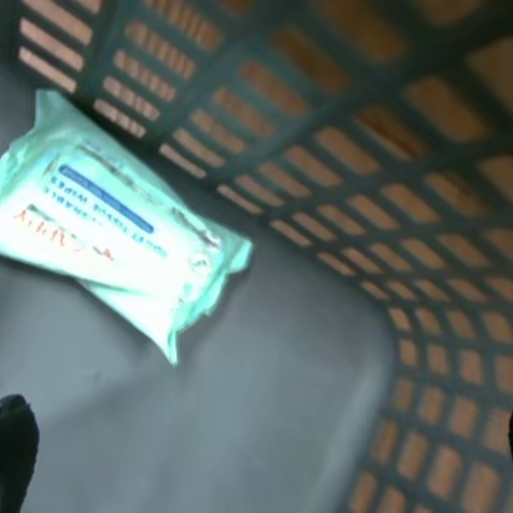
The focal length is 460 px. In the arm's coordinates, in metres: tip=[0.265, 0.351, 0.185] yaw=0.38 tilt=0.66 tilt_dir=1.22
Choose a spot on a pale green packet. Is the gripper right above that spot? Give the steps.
Pale green packet: at (70, 208)
Where the gripper would land: (136, 331)
Offset right in the picture ≈ -0.030 m
Offset up in the picture ≈ 0.056 m
Picture right, in the arm's axes = (cos(yaw), sin(yaw)) = (cos(0.38), sin(0.38)) = (0.929, 0.371)
Picture up, in the arm's axes = (-sin(yaw), cos(yaw)) = (-0.371, 0.929)
Move = offset right * picture right + offset up * picture up = -0.030 * (0.929, 0.371) + 0.056 * (-0.371, 0.929) = (-0.049, 0.041) m
New position = tip + move = (0.265, 0.351) + (-0.049, 0.041) = (0.216, 0.392) m
Length of the move = sqrt((-0.049)^2 + 0.041^2) = 0.064 m
Lined up (within 0.02 m)? 0.064 >= 0.02, so no
